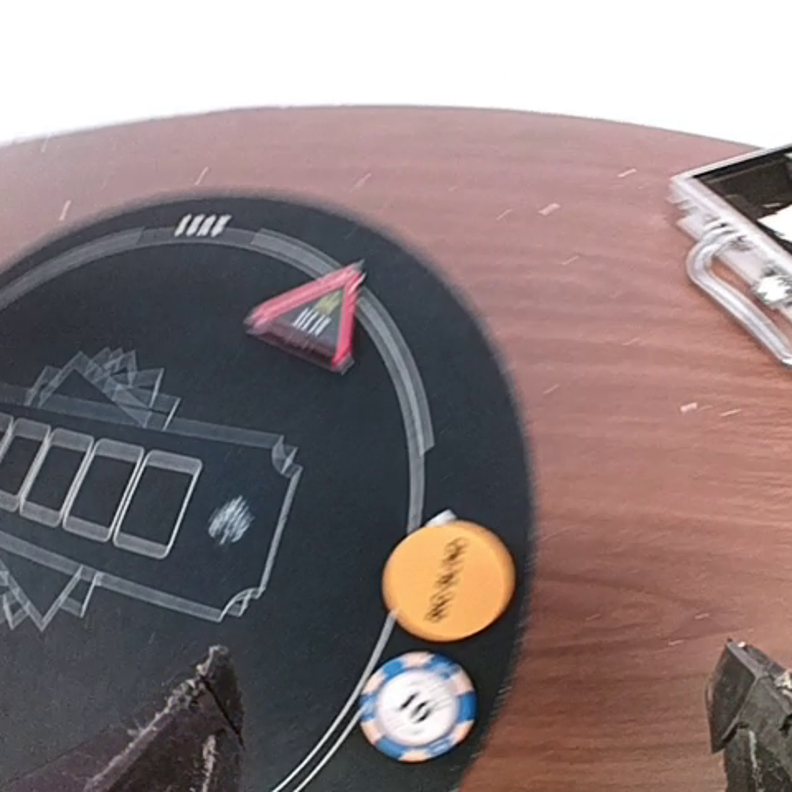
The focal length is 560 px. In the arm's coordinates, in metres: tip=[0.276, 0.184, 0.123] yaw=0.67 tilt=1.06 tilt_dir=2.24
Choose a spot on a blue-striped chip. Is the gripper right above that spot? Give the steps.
Blue-striped chip: at (418, 702)
Spot straight below the gripper: (483, 724)
Offset right in the image ≈ -0.023 m
Offset up in the image ≈ 0.008 m
Image right, in the arm's axes = (cos(yaw), sin(yaw)) = (cos(0.67), sin(0.67)) = (0.784, 0.621)
Image up, in the arm's axes = (-sin(yaw), cos(yaw)) = (-0.621, 0.784)
Move = offset right × image right + offset up × image up = -0.023 × (0.784, 0.621) + 0.008 × (-0.621, 0.784) = (-0.023, -0.008) m
Target = tip + move = (0.276, 0.184) + (-0.023, -0.008) = (0.253, 0.176) m
Distance to move = √((-0.023)² + (-0.008)²) = 0.024 m
Lined up (within 0.02 m)? 0.024 ≥ 0.02, so no
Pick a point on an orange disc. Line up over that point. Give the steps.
Orange disc: at (451, 573)
Spot straight below the gripper: (483, 724)
Offset right in the image ≈ -0.012 m
Offset up in the image ≈ 0.061 m
Image right, in the arm's axes = (cos(yaw), sin(yaw)) = (cos(0.67), sin(0.67)) = (0.784, 0.621)
Image up, in the arm's axes = (-sin(yaw), cos(yaw)) = (-0.621, 0.784)
Move = offset right × image right + offset up × image up = -0.012 × (0.784, 0.621) + 0.061 × (-0.621, 0.784) = (-0.047, 0.040) m
Target = tip + move = (0.276, 0.184) + (-0.047, 0.040) = (0.229, 0.224) m
Distance to move = √((-0.047)² + 0.040²) = 0.062 m
Lined up already (within 0.02 m)? 0.062 ≥ 0.02, so no
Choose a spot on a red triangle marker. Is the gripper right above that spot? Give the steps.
Red triangle marker: at (307, 320)
Spot straight below the gripper: (483, 724)
Offset right in the image ≈ -0.090 m
Offset up in the image ≈ 0.194 m
Image right, in the arm's axes = (cos(yaw), sin(yaw)) = (cos(0.67), sin(0.67)) = (0.784, 0.621)
Image up, in the arm's axes = (-sin(yaw), cos(yaw)) = (-0.621, 0.784)
Move = offset right × image right + offset up × image up = -0.090 × (0.784, 0.621) + 0.194 × (-0.621, 0.784) = (-0.191, 0.096) m
Target = tip + move = (0.276, 0.184) + (-0.191, 0.096) = (0.085, 0.280) m
Distance to move = √((-0.191)² + 0.096²) = 0.214 m
Lined up (within 0.02 m)? 0.214 ≥ 0.02, so no
